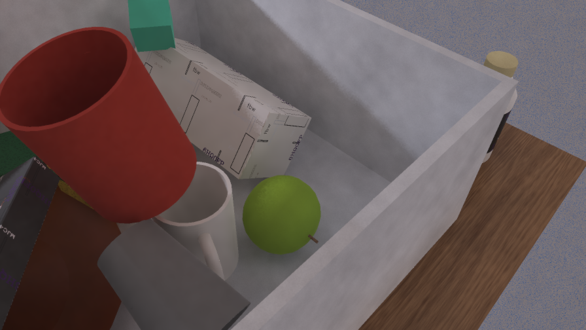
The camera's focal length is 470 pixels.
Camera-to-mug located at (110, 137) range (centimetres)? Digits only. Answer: 27.1
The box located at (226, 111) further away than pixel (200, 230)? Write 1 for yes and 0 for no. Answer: 1
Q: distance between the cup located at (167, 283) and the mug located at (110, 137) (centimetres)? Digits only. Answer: 10.0
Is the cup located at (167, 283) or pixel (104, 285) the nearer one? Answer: cup located at (167, 283)
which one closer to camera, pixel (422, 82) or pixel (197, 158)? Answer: pixel (422, 82)
